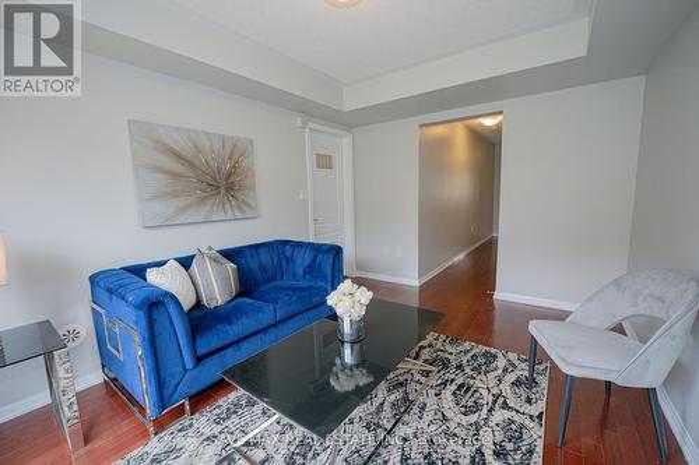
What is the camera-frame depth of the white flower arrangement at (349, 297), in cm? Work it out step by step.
Edges: (327, 295), (364, 315)
True size parallel to the image plane ~ 22.8 cm
Apparent size = sqrt((364 - 327)**2 + (315 - 295)**2) = 42 px
Focal length ~ 290 px
Depth = focal length * true size / apparent size = 290 * 22.8 / 42 = 157.4 cm
